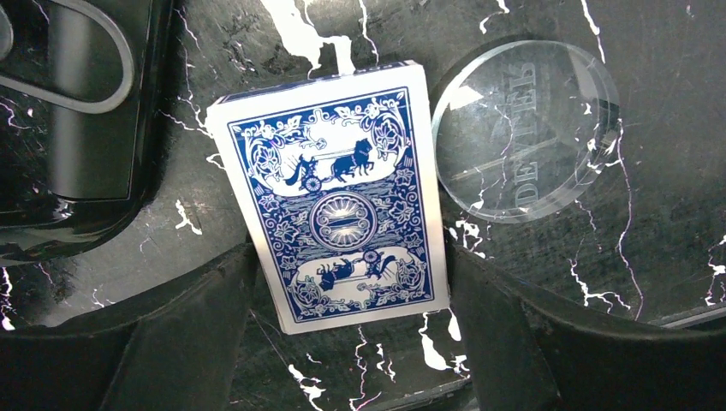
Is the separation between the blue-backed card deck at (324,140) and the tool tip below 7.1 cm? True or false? True.
